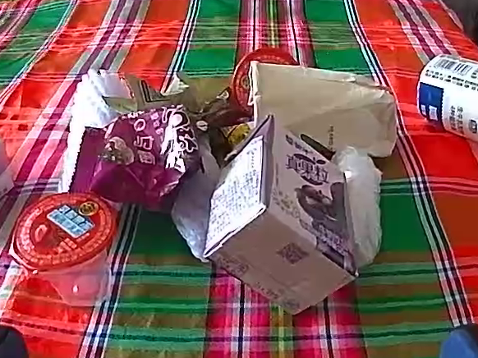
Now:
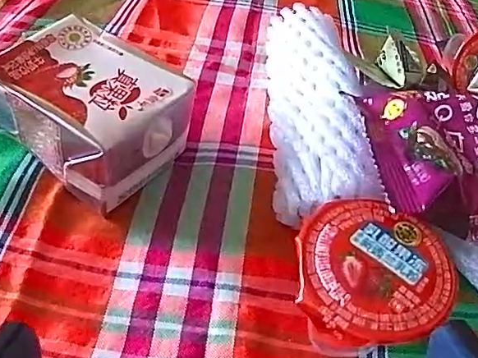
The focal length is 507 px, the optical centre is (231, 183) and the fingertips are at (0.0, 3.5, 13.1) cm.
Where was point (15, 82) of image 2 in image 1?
out of view
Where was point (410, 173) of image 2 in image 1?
[95, 169]
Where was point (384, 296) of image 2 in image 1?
[53, 245]
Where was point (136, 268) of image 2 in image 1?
out of view
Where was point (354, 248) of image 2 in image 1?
[46, 220]
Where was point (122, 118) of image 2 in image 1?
out of view
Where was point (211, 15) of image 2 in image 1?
[62, 89]
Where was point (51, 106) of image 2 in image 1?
out of view
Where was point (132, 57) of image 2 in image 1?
out of view
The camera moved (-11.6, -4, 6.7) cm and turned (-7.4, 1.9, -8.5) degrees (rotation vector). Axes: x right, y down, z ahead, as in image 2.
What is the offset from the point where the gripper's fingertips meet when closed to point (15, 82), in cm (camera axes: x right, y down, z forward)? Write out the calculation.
In image 1: out of view, so can't triangulate
Depth ≈ 17.4 cm
Right of the camera ≈ -8.1 cm
Down from the camera ≈ -3.8 cm
From the fingertips = (right, down, depth) − fingertips = (-8.1, -3.8, 17.4) − (0.0, 3.5, 13.1) = (-8.1, -7.3, 4.3) cm
Between the fingers? no
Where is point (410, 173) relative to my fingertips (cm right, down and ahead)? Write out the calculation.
In image 1: (95, 169)
Lens distortion: small
Corrected for the turn = (95, 169) rotated by (7.4, -1.9, 8.5) degrees = (83, 81)
Shift in x = 83 − 410 = -327 px
Pixels from centre = 83 − 231 = -148 px
Depth = (focal length × move right − pixels from centre × move ahead) / shift = (507 × (-11.6) − (-148) × 6.7) / (-327) = (-5881.2 − (-991.6)) / (-327) = -4889.6 / (-327) = 15.0 cm
Right of the camera ≈ 5.5 cm
Down from the camera ≈ -0.3 cm
From the fingertips = (right, down, depth) − fingertips = (5.5, -0.3, 15.0) − (0.0, 3.5, 13.1) = (5.5, -3.8, 1.9) cm
Between the fingers? no
